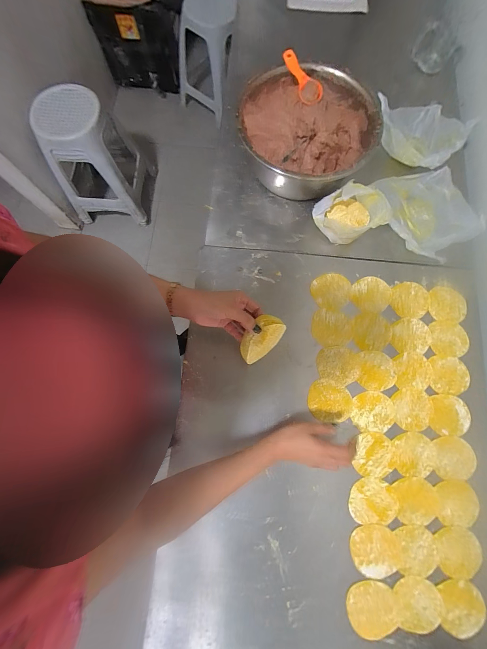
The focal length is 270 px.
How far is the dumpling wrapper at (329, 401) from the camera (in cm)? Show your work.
Opposite edges: (307, 401), (352, 401)
Actual size ≈ 8.9 cm
Size in pixels = 352 - 307 = 45 px
Distance = focal length · actual size / size in pixels = 270 · 8.9 / 45 = 53.4 cm
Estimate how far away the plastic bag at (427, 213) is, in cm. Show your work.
Opposite edges: (388, 178), (442, 261)
Actual size ≈ 22.3 cm
Size in pixels = √((442 - 388)² + (261 - 178)²) = 99 px
Distance = focal length · actual size / size in pixels = 270 · 22.3 / 99 = 60.8 cm
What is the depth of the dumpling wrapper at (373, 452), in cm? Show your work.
Opposite edges: (373, 432), (374, 478)
Actual size ≈ 8.5 cm
Size in pixels = √((374 - 373)² + (478 - 432)²) = 46 px
Distance = focal length · actual size / size in pixels = 270 · 8.5 / 46 = 49.9 cm
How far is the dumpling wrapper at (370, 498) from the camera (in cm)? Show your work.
Opposite edges: (348, 501), (396, 501)
Actual size ≈ 8.9 cm
Size in pixels = 396 - 348 = 48 px
Distance = focal length · actual size / size in pixels = 270 · 8.9 / 48 = 50.1 cm
